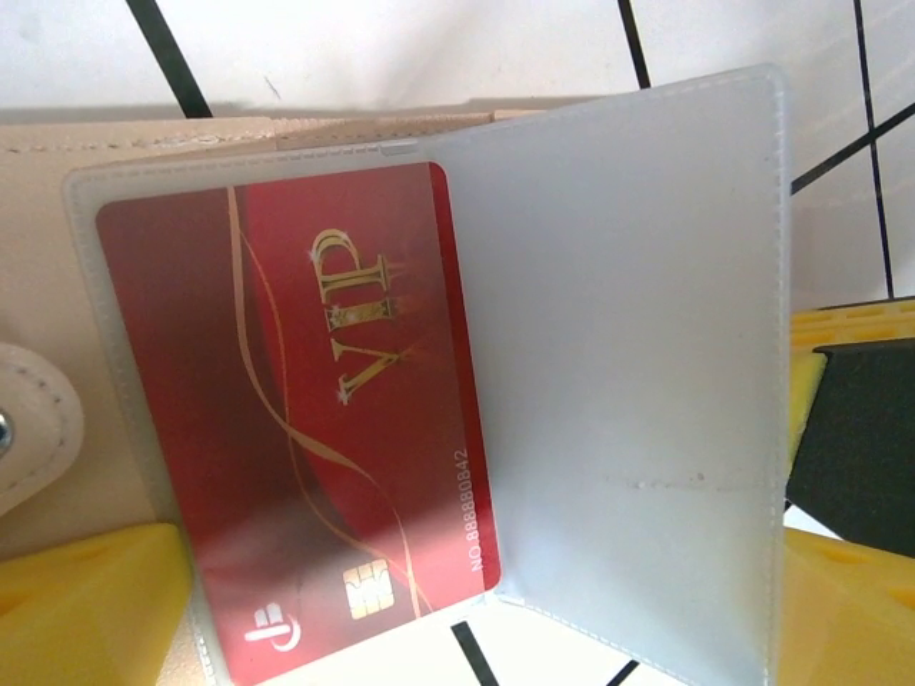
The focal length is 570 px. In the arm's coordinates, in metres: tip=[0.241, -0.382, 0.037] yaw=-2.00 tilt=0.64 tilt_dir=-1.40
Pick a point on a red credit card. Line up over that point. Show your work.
Red credit card: at (293, 415)
Where the gripper would land: (413, 514)
Error right in the picture ~ -0.022 m
Error up in the picture ~ 0.023 m
Picture right, in the arm's axes = (cos(yaw), sin(yaw)) = (cos(-2.00), sin(-2.00)) = (-0.416, -0.909)
Picture up, in the arm's axes = (-sin(yaw), cos(yaw)) = (0.909, -0.416)
Move = error right * picture right + error up * picture up = -0.022 * (-0.416, -0.909) + 0.023 * (0.909, -0.416) = (0.030, 0.010) m
New position = tip + move = (0.241, -0.382) + (0.030, 0.010) = (0.271, -0.372) m
Length of the move = sqrt(0.030**2 + 0.010**2) = 0.032 m
Lined up before the move (within 0.02 m)? 0.032 >= 0.02, so no
